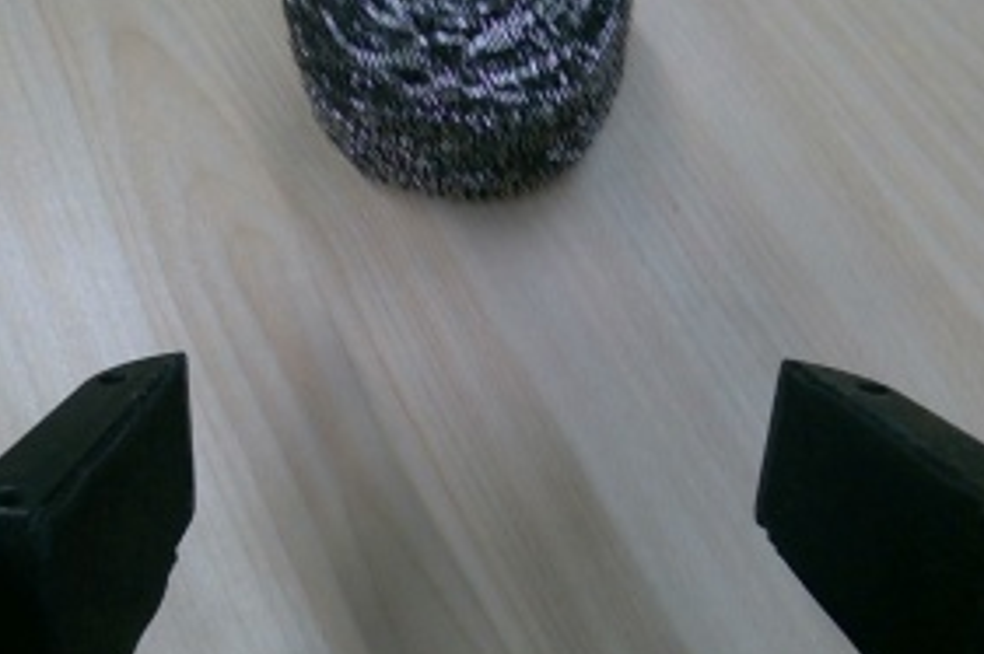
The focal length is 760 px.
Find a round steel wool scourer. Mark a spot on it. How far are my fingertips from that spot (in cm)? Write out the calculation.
Where the fingertips would meet: pixel (461, 383), depth ≈ 11.2 cm
Round steel wool scourer: pixel (456, 15), depth ≈ 11.4 cm
Forward = object depth - fingertip depth = 11.4 - 11.2 = 0.2 cm
Right of the fingertips ≈ 0.0 cm
Down from the fingertips ≈ -5.5 cm
Total distance = √(forward² + right² + down²) = √(0.2² + 0.0² + (-5.5)²) = 5.5 cm
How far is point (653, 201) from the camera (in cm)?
15.0
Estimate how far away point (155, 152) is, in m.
0.153
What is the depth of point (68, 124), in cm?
15.4
